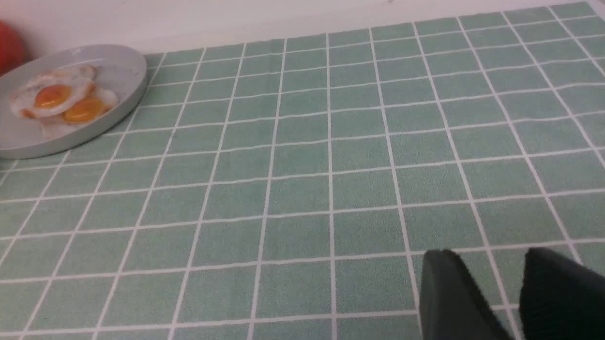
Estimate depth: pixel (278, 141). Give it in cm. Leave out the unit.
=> 37.9
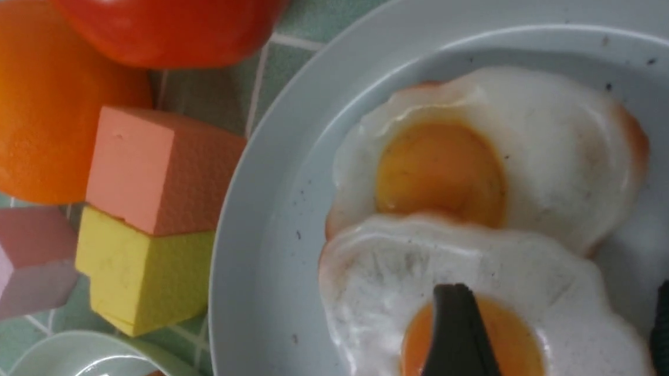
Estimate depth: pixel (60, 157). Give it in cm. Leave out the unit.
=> 19.1
